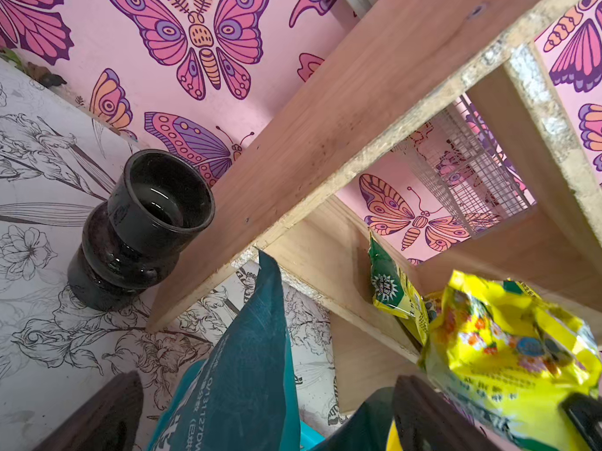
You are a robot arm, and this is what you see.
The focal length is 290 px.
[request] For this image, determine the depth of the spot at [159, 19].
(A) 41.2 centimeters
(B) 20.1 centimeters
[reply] A
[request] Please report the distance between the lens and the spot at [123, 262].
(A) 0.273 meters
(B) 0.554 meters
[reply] A
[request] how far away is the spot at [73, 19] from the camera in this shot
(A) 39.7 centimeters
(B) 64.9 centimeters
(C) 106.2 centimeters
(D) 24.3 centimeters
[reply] A
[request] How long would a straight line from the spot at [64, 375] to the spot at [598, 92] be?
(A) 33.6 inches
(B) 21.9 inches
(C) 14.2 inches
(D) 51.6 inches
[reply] A
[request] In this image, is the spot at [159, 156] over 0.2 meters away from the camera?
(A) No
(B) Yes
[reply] B
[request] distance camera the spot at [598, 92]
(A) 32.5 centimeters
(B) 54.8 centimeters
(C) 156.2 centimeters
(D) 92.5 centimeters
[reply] B
